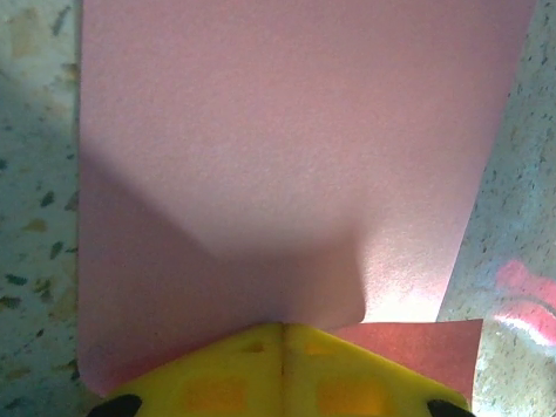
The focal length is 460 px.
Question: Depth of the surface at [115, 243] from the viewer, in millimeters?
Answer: 65mm.

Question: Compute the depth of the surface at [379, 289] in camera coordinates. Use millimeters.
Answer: The camera is 114mm from the surface at [379, 289].

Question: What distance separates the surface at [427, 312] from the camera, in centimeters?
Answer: The camera is 13.4cm from the surface at [427, 312].

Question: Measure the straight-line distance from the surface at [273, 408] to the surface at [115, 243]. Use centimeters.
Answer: ~3.2cm

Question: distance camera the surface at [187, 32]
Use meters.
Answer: I'd say 0.061m.

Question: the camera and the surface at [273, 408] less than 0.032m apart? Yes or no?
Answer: No

